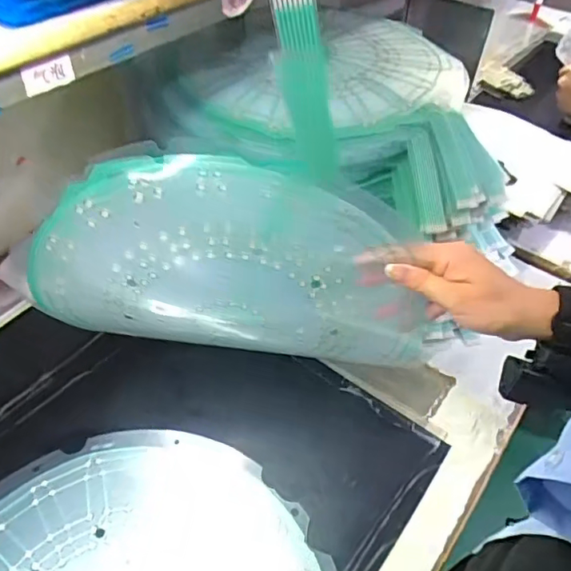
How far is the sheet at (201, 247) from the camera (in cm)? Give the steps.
Edge pixels: (28, 254), (419, 302)
Actual size ~ 33.1 cm
Size in the image = sqrt((419 - 28)**2 + (302 - 254)**2) = 394 px
Focal length ~ 530 px
Depth = focal length * actual size / size in the image = 530 * 33.1 / 394 = 44.5 cm
